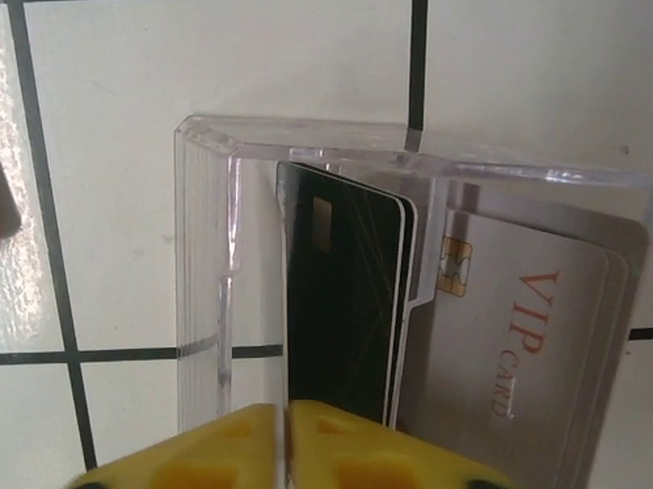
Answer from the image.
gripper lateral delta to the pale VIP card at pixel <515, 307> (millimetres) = 42 right
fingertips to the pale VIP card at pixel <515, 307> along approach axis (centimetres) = 1.0
